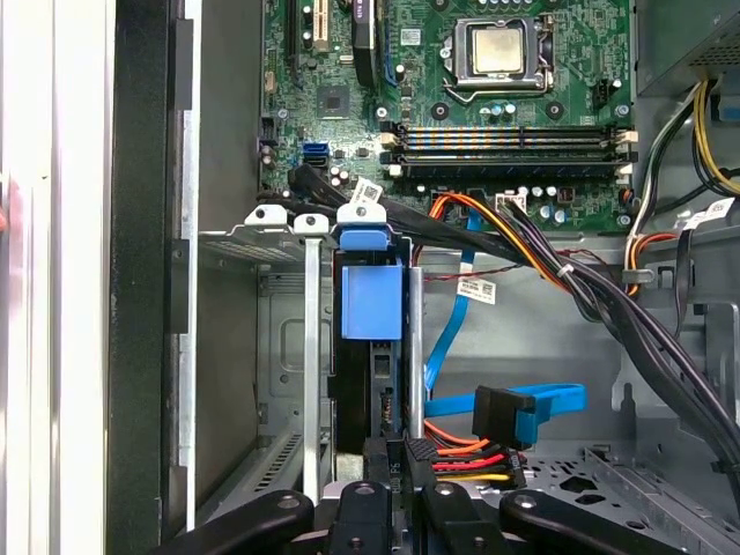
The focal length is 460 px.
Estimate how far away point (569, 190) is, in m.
0.29
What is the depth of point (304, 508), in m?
0.10
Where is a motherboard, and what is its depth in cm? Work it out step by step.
Position in the image: (494, 98)
Endpoints: (263, 116), (631, 116)
Size in pixels = 631 - 263 = 368 px
Actual size ~ 24.5 cm
Distance = focal length * actual size / size in pixels = 460 * 24.5 / 368 = 30.6 cm
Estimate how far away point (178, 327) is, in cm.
15.4
